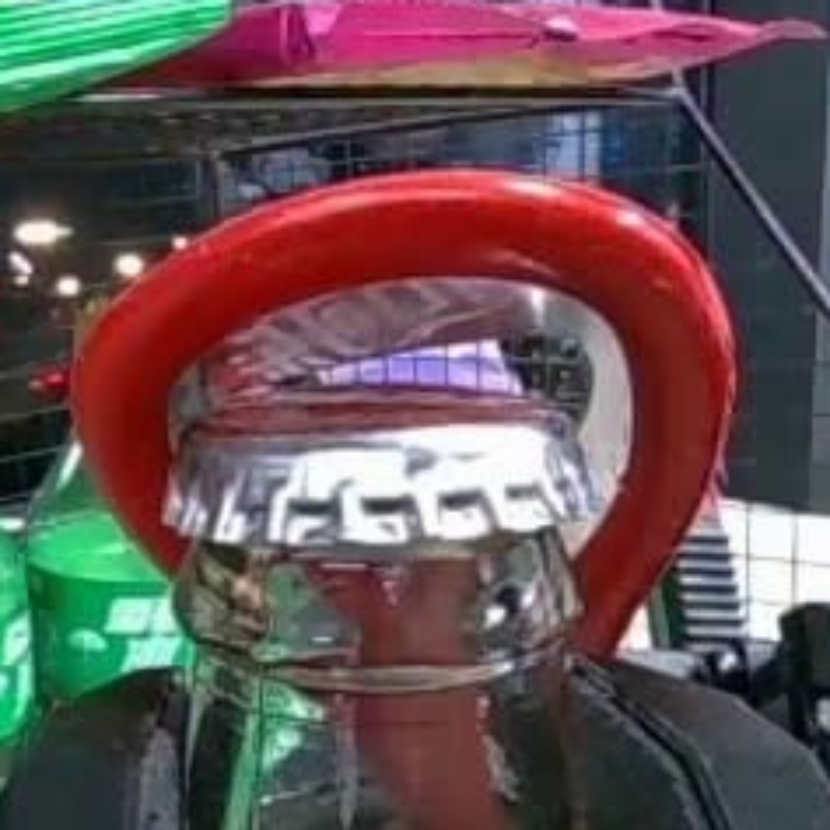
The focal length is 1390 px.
Prompt: If paint floods the photo upward from the bottom, does the red bottle opener stay clear of it longer than the metal crown cap at pixel (358,467)?
Options: yes | no
Response: yes

Prompt: Which side should I shove the red bottle opener from, right or left, so it slides out of the frame across the more distant side edge?
Options: left | right
Response: left

Prompt: Ranked by vertical place in the image, with rank 1 nearest the top edge, which of the metal crown cap at pixel (358,467) or the red bottle opener has the lower-numbered rank?
Options: the metal crown cap | the red bottle opener
Response: the red bottle opener

Prompt: Should a centred tool travel away from or towards the left side of the frame to grab the red bottle opener?
Options: towards | away from
Response: towards

